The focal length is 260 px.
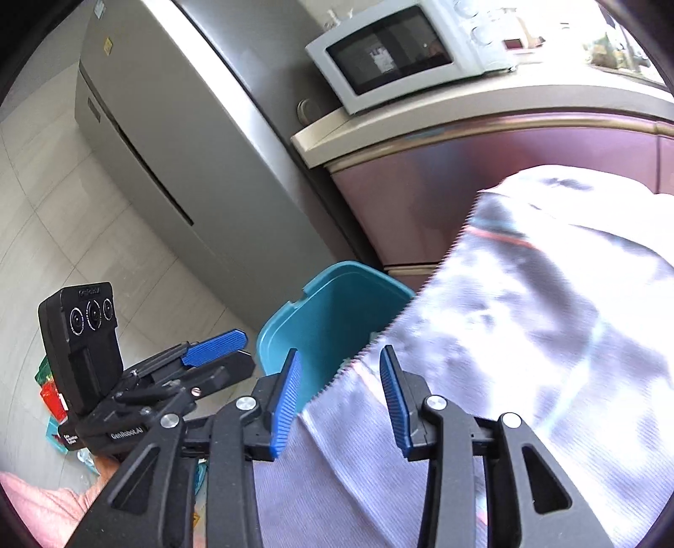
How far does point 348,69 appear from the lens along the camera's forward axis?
471 mm

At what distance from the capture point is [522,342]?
121 millimetres

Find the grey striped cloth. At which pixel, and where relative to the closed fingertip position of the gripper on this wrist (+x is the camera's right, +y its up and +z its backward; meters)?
(526, 316), offset (0.115, 0.021, 0.001)

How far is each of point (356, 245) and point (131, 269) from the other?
1.096m

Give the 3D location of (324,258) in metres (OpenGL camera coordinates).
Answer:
(-0.035, 0.084, -0.637)

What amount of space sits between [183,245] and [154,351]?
56.4cm

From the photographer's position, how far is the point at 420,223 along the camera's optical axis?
0.537 m

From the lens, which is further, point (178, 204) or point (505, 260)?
point (178, 204)

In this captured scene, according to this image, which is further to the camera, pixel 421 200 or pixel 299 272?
pixel 299 272

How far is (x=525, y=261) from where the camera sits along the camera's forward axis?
145 mm

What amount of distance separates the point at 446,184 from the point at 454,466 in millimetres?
488

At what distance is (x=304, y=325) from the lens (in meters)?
0.391

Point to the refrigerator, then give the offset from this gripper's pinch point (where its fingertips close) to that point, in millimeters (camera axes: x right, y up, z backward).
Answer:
(168, 147), offset (-468, 433, -384)

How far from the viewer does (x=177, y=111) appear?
0.403m

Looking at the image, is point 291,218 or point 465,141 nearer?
point 465,141

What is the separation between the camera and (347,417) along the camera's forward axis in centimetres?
14.9

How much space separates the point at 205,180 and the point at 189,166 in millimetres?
67

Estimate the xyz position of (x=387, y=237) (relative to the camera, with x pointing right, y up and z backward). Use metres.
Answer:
(0.120, 0.134, -0.615)

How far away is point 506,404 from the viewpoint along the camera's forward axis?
0.105 metres
